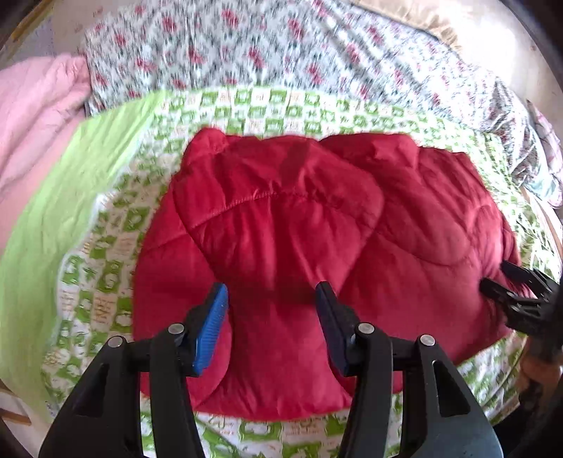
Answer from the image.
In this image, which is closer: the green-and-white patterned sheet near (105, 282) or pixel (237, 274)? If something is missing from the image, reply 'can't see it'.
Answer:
Pixel (237, 274)
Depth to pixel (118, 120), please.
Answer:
Approximately 0.394 meters
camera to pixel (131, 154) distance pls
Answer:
Approximately 0.365 meters
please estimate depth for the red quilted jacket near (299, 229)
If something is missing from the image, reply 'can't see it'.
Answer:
Approximately 0.152 meters
